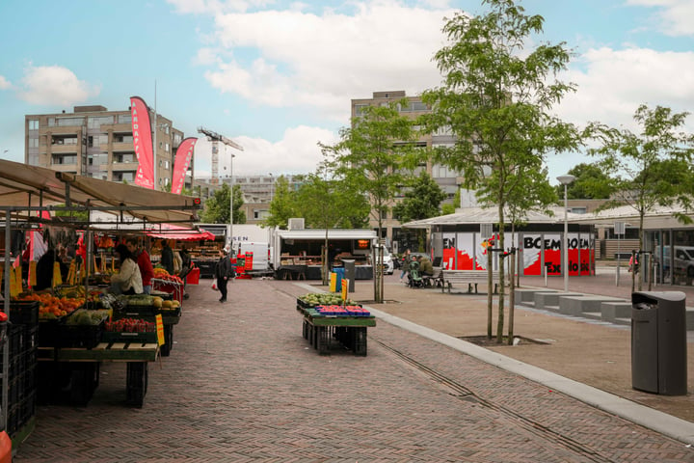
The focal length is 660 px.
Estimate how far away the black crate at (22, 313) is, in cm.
600.0
